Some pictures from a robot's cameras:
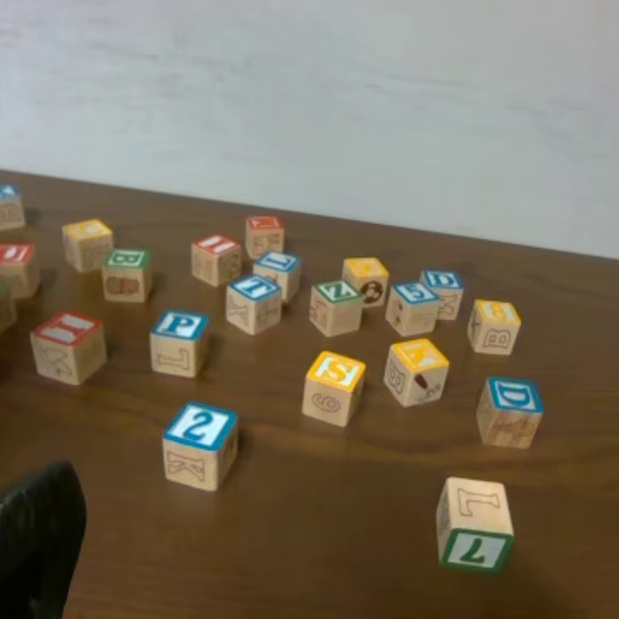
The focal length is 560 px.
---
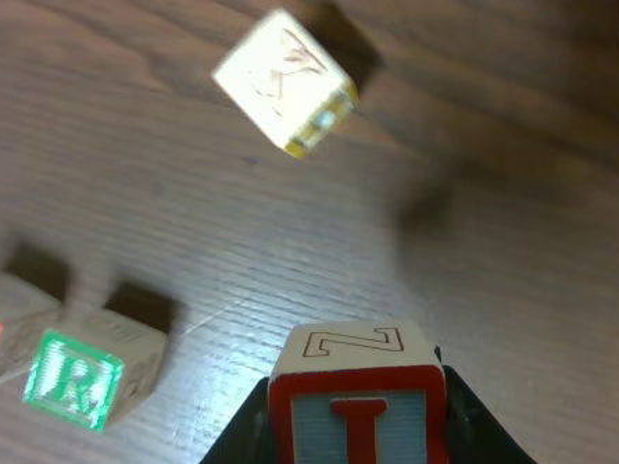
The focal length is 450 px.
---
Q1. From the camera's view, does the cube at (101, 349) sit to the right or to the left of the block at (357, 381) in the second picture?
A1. left

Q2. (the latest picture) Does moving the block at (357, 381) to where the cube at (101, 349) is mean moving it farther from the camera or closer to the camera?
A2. farther

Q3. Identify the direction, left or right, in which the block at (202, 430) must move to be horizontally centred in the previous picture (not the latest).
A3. right

